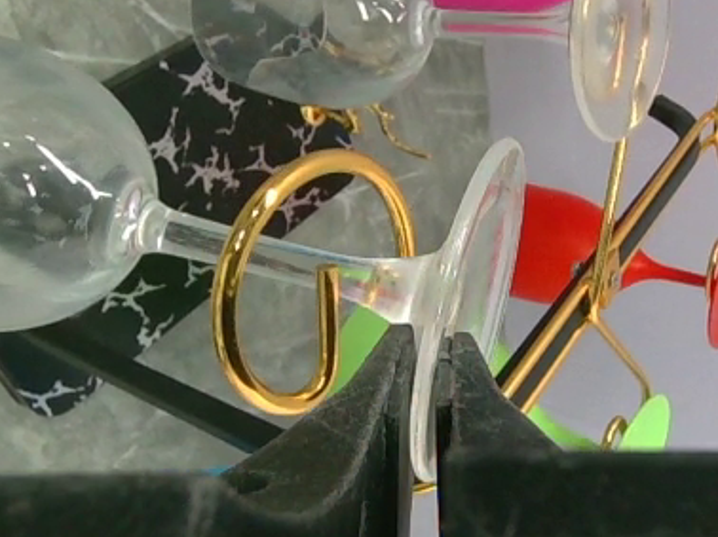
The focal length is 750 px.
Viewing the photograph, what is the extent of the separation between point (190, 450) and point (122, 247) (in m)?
0.38

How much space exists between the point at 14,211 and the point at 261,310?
385 mm

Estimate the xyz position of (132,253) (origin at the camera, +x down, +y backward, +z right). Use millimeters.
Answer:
(-4, -174, -50)

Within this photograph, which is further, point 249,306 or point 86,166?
point 249,306

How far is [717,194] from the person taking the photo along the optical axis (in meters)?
0.56

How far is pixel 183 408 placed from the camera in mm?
289

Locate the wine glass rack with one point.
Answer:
(679, 160)

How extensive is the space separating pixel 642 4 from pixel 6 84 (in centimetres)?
18.2

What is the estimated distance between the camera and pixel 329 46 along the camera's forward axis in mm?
280

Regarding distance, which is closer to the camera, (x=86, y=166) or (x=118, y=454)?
(x=86, y=166)

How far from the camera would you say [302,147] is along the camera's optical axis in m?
0.51

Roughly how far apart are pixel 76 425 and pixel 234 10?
26.9cm

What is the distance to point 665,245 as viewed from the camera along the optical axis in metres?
0.61

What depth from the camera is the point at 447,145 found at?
65.4 cm

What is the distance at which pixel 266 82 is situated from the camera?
0.31 metres

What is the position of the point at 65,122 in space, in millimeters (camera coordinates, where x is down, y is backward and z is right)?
(-31, -164, -60)

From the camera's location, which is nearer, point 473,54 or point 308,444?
point 308,444

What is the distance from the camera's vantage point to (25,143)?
0.517 ft
